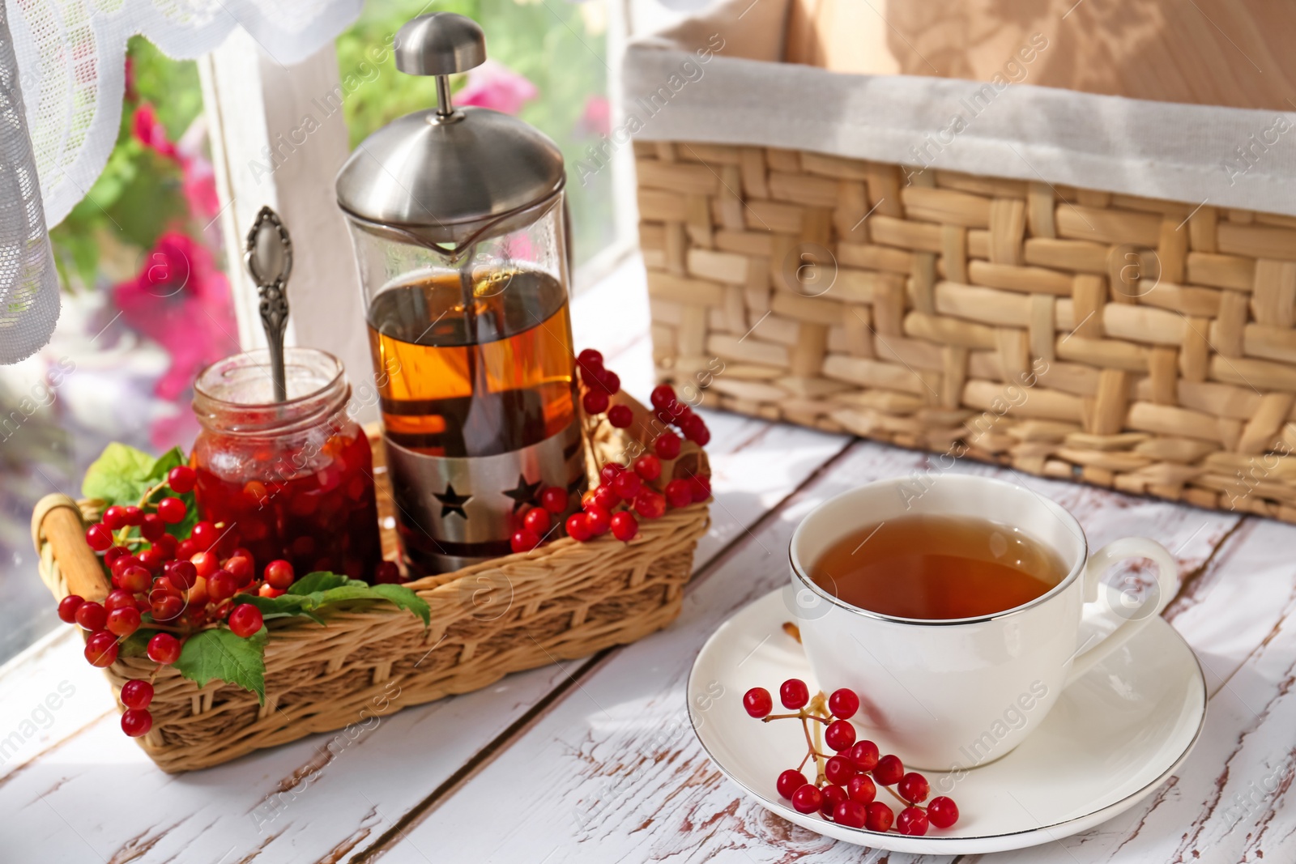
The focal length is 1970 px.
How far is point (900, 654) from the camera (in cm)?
65.2
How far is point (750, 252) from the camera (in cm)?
87.2
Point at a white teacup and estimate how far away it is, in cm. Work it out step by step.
Location: (980, 654)
Endpoints: (805, 647), (1174, 592)
Span in pixels = √((1174 − 805)² + (647 − 592)²) = 373 px
Real span ≈ 12.7 cm
Distance from the camera = focal length × real span ÷ span in pixels = 1970 × 12.7 ÷ 373 = 67.1 cm
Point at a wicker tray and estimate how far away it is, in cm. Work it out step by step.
Location: (395, 639)
Endpoints: (110, 680), (691, 572)
Span in pixels = √((691 − 110)² + (680 − 572)²) = 591 px
Real span ≈ 21.8 cm
Distance from the camera = focal length × real span ÷ span in pixels = 1970 × 21.8 ÷ 591 = 72.7 cm
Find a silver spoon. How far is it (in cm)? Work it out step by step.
Location: (270, 287)
Endpoints: (265, 209), (280, 401)
Span in pixels = √((280 − 265)² + (401 − 209)²) = 193 px
Real span ≈ 7.3 cm
Distance from the camera = focal length × real span ÷ span in pixels = 1970 × 7.3 ÷ 193 = 74.5 cm
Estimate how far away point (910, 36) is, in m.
0.828
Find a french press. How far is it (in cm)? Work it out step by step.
Location: (466, 307)
Endpoints: (442, 12), (481, 559)
Span in pixels = √((481 − 442)² + (559 − 12)²) = 548 px
Real span ≈ 20.7 cm
Distance from the camera = focal length × real span ÷ span in pixels = 1970 × 20.7 ÷ 548 = 74.4 cm
